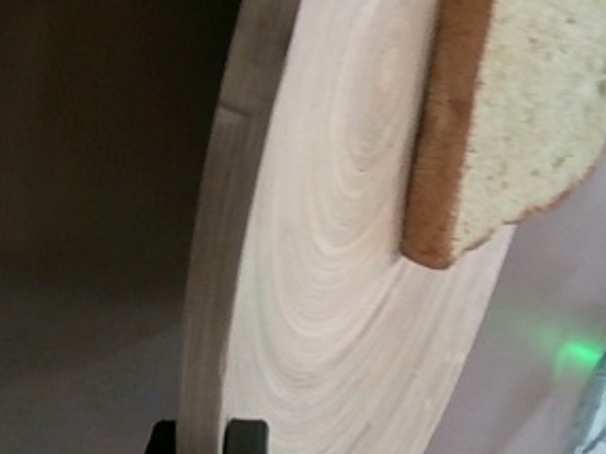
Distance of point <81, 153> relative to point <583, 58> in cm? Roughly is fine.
19
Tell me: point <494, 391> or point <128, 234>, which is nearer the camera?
point <128, 234>
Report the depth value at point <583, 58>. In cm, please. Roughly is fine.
29
